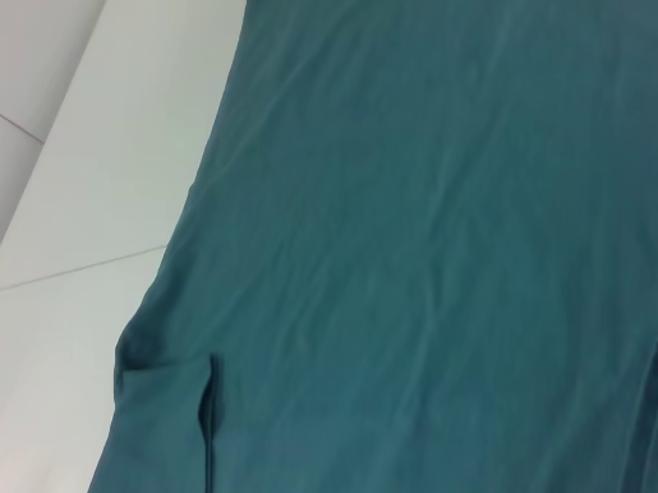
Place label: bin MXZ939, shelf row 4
What is the distance between the camera and pixel (389, 321) (cm)? A rough figure will do. Just the number.
Answer: 43
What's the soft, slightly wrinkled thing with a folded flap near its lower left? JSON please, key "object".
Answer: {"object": "piece of cloth, looks like a garment"}
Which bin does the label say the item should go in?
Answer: Bin MXZ939
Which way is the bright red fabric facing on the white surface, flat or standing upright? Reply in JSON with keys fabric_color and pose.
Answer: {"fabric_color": "dark teal, not bright red", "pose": "lying flat"}
Where along the depth axis is the shirt @ (449, 210), counting from the camera (cm)? A rough figure will do. Just the number.
Answer: 44
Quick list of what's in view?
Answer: A large piece of cloth and a pale surface with thin seam lines under it.
